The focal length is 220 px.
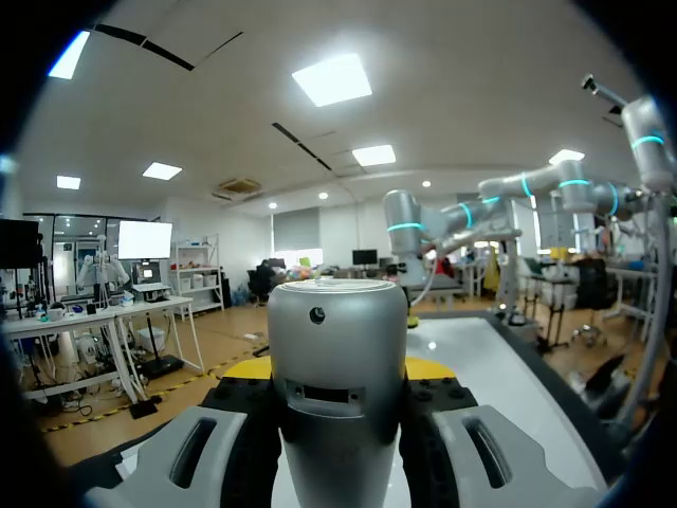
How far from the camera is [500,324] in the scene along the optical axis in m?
0.616

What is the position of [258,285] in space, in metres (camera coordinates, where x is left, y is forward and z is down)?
(2.115, 5.288, 0.585)

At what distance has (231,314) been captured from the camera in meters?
4.035

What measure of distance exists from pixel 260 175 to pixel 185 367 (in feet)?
10.941

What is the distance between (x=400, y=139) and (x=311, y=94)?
1559 millimetres

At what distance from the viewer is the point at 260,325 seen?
3.385 m

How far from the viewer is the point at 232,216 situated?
5147mm

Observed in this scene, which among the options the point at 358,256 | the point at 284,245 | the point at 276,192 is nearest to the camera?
the point at 276,192

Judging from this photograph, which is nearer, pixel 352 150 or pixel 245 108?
pixel 245 108

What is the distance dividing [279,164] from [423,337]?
3.540 m

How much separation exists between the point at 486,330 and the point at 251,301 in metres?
5.633

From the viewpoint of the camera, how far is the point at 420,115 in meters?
2.152

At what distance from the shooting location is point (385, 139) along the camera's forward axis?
2.779 m

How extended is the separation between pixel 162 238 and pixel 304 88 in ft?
6.441

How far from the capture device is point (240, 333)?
115.99 inches

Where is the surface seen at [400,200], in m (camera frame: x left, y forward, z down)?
(-0.166, 0.628, -0.180)

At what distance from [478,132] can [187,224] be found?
569.6cm

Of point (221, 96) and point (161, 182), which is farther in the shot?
point (161, 182)

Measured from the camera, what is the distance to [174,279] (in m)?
3.606

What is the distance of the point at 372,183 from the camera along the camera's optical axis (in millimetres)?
4378

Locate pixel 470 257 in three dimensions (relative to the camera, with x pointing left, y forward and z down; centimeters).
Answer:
(-294.4, 463.7, -9.4)

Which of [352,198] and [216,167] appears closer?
[216,167]

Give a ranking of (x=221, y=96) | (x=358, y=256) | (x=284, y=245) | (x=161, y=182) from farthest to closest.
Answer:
(x=284, y=245) > (x=358, y=256) > (x=161, y=182) > (x=221, y=96)
